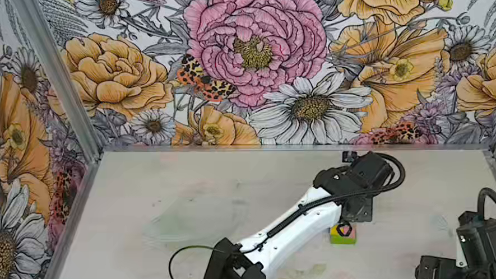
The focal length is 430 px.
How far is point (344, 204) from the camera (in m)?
0.699
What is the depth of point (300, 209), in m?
0.670
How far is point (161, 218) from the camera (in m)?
1.080
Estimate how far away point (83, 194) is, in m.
1.196
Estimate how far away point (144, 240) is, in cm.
105.0
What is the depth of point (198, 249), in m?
0.583
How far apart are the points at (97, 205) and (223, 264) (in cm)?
63.6
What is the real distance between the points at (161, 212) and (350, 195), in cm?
59.0
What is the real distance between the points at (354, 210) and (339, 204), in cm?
4.3
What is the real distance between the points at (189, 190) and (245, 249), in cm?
55.6
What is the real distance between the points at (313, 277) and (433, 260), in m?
0.334
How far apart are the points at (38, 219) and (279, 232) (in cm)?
67.5
